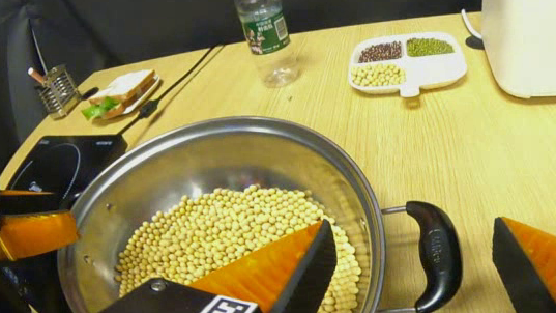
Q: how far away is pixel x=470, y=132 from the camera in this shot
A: 281 mm
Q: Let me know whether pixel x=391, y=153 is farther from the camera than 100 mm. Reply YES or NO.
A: YES
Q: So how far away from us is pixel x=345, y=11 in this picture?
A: 600 mm
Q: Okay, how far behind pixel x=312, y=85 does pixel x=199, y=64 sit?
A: 186 mm
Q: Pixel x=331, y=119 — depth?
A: 373 mm
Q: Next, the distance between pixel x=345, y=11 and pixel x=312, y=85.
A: 275 mm
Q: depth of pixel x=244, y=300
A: 105 mm
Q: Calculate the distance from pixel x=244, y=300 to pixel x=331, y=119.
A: 297 mm
